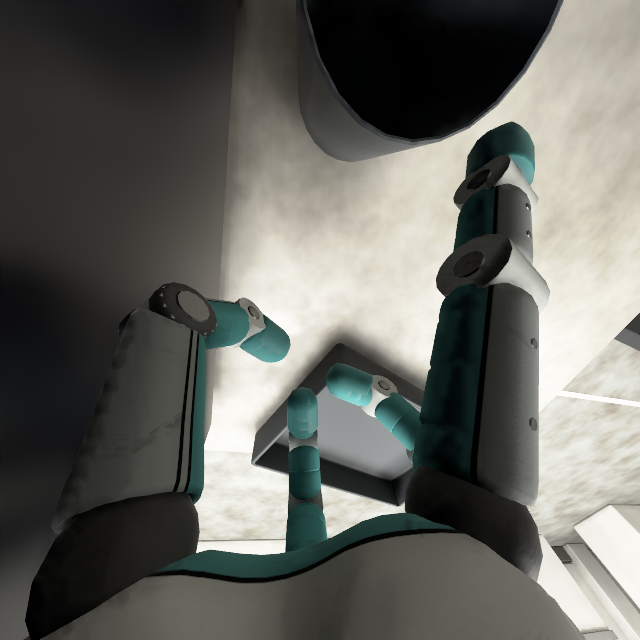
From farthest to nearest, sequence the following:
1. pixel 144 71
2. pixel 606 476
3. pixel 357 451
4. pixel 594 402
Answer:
pixel 606 476, pixel 594 402, pixel 357 451, pixel 144 71

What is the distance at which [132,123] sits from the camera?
7.0cm

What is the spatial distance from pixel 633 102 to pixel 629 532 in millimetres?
5111

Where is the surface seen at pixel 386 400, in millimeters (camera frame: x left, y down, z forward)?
(-34, 41, 120)

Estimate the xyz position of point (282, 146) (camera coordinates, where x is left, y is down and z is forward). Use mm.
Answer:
(32, -148, 202)

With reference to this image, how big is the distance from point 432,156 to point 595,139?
0.516 feet

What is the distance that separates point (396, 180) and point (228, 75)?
15.2 centimetres

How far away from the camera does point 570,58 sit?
19.2cm

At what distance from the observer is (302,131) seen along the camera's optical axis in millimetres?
198

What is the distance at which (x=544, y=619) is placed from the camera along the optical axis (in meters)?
0.024

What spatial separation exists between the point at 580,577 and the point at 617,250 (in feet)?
19.935

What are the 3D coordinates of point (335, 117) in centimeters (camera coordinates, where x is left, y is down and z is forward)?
(-0.7, -9.4, 11.0)

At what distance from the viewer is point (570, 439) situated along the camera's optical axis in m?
2.165

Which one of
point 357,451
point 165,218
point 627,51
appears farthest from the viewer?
point 357,451

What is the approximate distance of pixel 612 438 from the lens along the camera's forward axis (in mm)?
2230

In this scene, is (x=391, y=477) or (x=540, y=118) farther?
(x=391, y=477)

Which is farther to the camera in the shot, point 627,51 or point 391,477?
point 391,477

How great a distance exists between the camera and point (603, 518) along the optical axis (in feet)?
10.008

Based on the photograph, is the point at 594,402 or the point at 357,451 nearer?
the point at 357,451

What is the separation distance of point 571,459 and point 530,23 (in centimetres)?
364.6

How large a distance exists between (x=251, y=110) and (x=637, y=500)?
5.713 m

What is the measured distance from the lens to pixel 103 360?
0.250 ft

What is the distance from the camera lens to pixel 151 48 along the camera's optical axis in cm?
7.3
